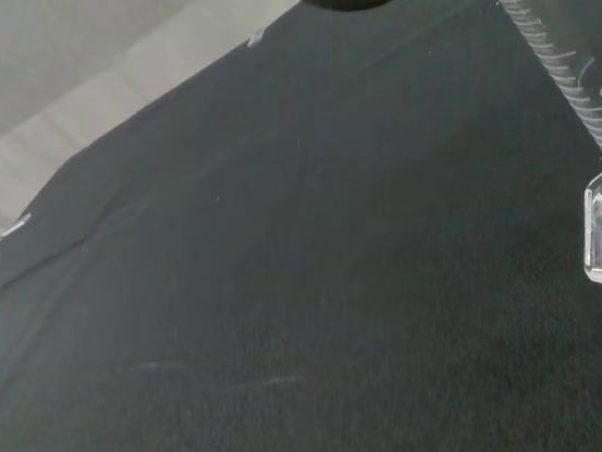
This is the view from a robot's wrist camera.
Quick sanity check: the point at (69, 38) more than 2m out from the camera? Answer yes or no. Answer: no
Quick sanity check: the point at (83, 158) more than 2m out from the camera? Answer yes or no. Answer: no
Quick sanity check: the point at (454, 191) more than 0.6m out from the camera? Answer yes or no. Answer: no
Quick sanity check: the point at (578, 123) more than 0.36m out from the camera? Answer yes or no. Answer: no
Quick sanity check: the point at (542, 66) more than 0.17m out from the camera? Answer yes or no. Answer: yes
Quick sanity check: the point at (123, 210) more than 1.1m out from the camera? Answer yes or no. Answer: no
